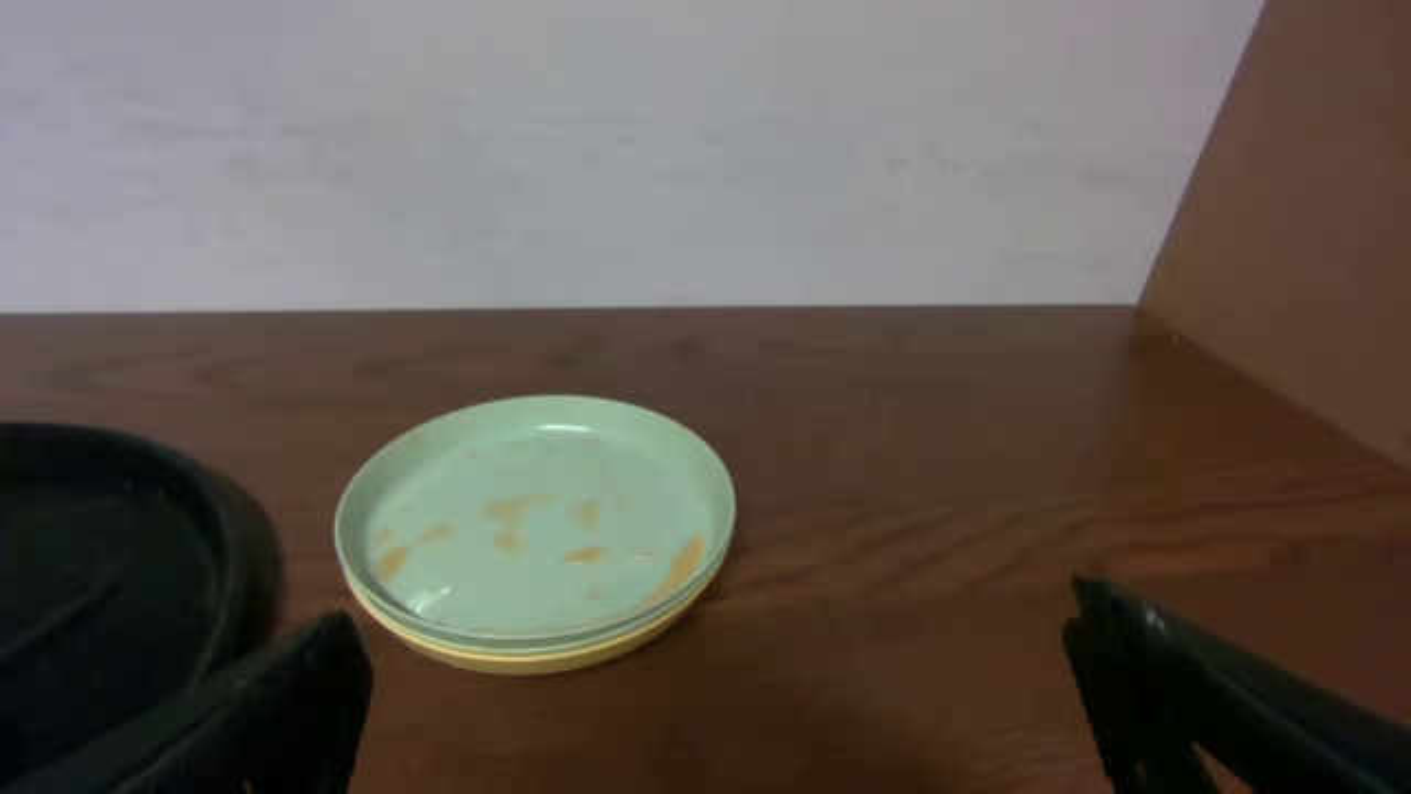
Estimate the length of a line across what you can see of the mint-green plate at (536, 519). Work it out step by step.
Real size ≈ 18.0 cm
Edges: (336, 524), (730, 524)
Apparent size = 730 - 336 = 394 px
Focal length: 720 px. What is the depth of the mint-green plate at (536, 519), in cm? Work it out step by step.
Depth = focal length · real size / apparent size = 720 · 18.0 / 394 = 32.9 cm
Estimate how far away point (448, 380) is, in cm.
49.1
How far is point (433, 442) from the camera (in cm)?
38.2
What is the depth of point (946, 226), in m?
0.628
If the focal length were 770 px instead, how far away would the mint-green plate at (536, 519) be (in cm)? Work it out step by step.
Depth = focal length · real size / apparent size = 770 · 18.0 / 394 = 35.2 cm
